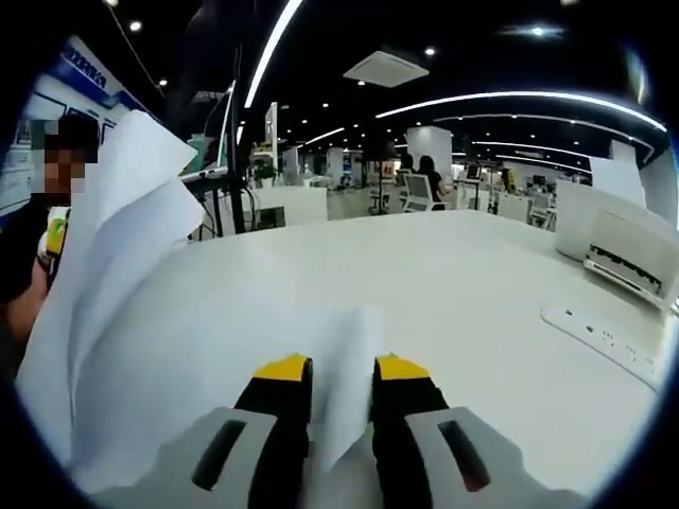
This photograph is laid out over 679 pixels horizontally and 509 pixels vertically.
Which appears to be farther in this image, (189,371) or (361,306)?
(361,306)

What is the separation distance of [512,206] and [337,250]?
555.5cm

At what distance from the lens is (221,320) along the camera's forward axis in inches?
6.28

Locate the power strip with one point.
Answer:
[605,341]

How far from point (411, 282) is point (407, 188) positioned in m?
2.876

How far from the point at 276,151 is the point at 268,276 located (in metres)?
3.290

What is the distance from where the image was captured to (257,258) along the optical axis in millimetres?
294

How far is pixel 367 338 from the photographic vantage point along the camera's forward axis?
0.138 meters

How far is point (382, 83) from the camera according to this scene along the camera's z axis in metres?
2.677

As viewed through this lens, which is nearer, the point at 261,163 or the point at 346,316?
the point at 346,316

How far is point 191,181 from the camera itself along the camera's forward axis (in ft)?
1.355

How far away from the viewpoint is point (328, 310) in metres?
0.179

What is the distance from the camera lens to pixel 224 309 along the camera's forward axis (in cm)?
17.7

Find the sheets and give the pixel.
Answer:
(117,265)

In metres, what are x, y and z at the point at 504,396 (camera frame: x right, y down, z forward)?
(0.093, 0.078, 0.082)

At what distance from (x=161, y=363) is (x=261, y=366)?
0.077 meters

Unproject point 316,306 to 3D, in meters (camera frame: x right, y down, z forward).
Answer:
(-0.020, 0.041, 0.185)

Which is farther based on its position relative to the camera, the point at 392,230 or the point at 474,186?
the point at 474,186

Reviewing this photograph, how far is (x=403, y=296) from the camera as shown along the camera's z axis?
0.196 meters
